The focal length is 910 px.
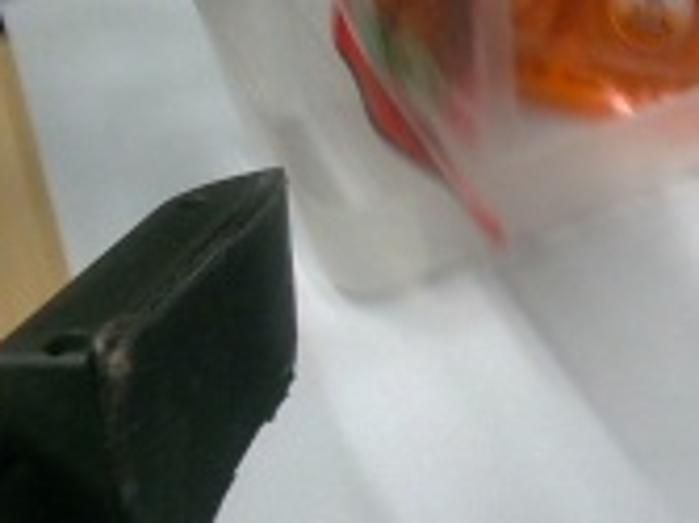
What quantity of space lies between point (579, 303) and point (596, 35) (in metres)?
0.125

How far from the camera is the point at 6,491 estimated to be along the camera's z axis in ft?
0.235

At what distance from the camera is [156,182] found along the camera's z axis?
1.352ft

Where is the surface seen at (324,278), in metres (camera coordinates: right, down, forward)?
(-0.008, 0.006, 0.356)

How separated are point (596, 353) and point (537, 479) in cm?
5.3

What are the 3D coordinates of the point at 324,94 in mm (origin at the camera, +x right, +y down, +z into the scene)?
(-10, -78, 429)

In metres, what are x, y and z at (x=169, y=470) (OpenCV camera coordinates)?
(-0.013, 0.016, 0.077)

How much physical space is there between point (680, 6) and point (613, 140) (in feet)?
0.276

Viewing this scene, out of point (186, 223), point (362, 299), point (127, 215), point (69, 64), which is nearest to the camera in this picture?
point (186, 223)

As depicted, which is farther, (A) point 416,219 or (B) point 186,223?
(A) point 416,219

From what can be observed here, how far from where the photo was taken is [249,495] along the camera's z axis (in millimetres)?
298

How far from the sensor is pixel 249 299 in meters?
0.088

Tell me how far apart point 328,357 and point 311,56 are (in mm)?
156

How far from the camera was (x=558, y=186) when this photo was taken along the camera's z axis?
33.4cm

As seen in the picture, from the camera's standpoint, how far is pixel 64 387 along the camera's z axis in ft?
0.227

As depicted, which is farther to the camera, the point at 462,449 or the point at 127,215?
the point at 127,215

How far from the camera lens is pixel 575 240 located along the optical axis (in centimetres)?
35.0

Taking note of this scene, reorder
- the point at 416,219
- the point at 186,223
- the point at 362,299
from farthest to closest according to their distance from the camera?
the point at 362,299 → the point at 416,219 → the point at 186,223

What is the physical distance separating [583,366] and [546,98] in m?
0.142

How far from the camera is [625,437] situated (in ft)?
0.942

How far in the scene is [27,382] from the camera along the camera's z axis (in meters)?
0.070

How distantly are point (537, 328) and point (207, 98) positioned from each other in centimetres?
21.1

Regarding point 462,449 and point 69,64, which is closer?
point 462,449
